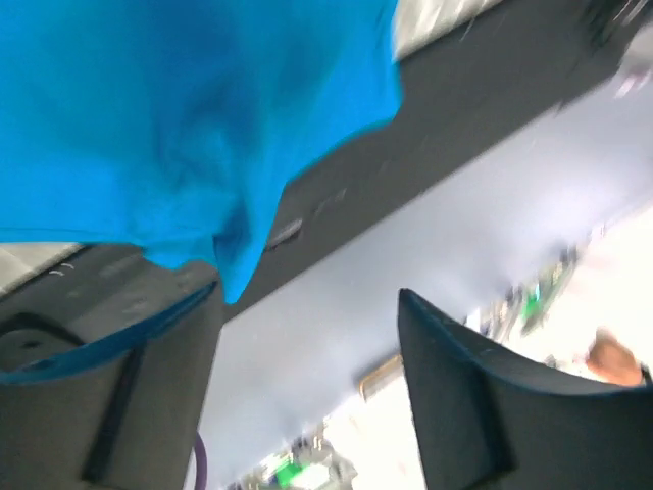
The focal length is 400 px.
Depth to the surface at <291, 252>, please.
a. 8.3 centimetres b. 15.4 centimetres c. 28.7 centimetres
c. 28.7 centimetres
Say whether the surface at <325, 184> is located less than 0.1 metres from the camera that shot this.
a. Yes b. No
b. No
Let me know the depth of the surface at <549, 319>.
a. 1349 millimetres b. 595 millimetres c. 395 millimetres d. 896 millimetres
d. 896 millimetres
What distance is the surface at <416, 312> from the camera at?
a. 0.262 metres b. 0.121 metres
b. 0.121 metres
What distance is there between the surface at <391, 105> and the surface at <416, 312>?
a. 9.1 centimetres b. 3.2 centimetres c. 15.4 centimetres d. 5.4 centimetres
c. 15.4 centimetres
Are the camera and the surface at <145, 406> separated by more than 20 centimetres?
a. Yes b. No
b. No
